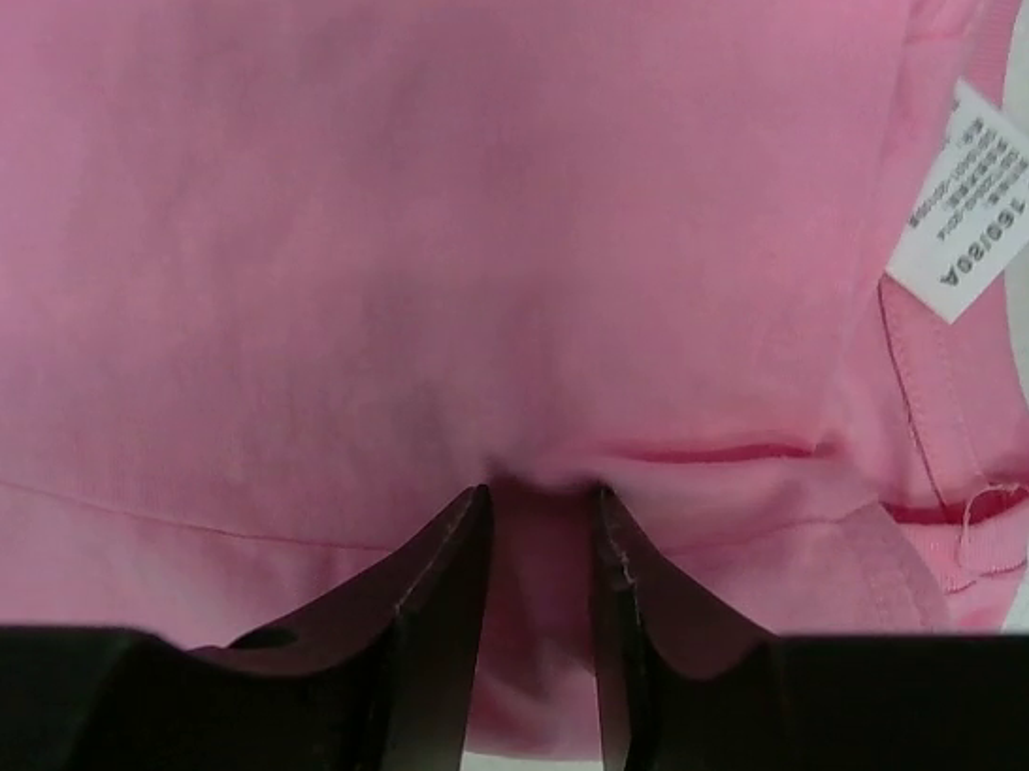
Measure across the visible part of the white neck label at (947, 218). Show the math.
Real size ~ 3.3 cm
Edges: (896, 280), (1020, 131)
Apparent size = sqrt((1020 - 896)**2 + (280 - 131)**2) = 194 px
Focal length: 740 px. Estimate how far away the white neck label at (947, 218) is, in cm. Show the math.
Depth = focal length * real size / apparent size = 740 * 3.3 / 194 = 12.6 cm
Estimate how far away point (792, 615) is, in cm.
14.5
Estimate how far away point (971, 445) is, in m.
0.145
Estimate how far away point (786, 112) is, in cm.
12.4
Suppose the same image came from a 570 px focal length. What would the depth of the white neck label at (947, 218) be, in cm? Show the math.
Depth = focal length * real size / apparent size = 570 * 3.3 / 194 = 9.7 cm
